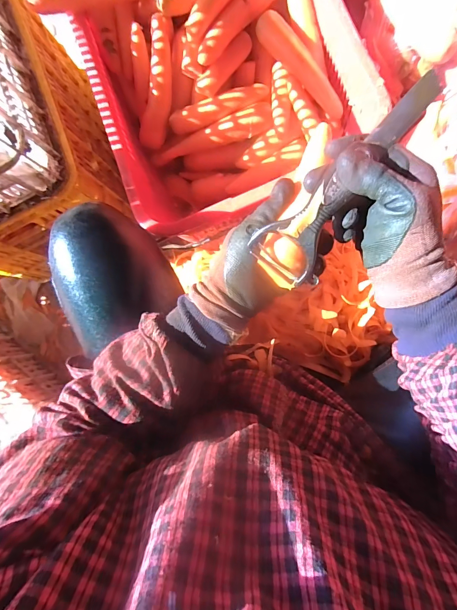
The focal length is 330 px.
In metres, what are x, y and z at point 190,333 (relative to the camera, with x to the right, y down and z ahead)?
(-0.037, 0.028, 0.323)

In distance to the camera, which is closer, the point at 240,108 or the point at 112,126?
the point at 112,126

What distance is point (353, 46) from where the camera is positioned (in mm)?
509

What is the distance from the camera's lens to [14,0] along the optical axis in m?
0.627

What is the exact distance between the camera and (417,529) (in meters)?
0.214

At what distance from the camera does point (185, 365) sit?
315 mm

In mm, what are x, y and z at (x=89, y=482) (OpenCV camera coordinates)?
(-97, 125, 232)

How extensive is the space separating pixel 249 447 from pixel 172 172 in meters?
0.639

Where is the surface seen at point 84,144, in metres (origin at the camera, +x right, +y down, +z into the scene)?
(-0.297, -0.332, 0.689)

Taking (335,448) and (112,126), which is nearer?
(335,448)

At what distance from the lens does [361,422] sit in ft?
1.249

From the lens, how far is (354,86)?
538 mm

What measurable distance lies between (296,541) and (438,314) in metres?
0.197

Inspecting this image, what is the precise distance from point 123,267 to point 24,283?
0.593 m

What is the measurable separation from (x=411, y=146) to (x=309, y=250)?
35.8 centimetres

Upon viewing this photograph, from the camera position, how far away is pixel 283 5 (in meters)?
0.579

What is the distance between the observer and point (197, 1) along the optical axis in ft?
1.793

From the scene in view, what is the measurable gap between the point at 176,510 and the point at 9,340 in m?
0.873

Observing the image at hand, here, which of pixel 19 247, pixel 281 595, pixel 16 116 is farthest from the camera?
pixel 19 247

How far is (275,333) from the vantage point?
0.582 metres

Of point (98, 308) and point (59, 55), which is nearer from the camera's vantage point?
point (98, 308)

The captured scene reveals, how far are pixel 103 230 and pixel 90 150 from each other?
391 mm

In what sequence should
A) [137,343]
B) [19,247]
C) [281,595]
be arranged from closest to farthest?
1. [281,595]
2. [137,343]
3. [19,247]
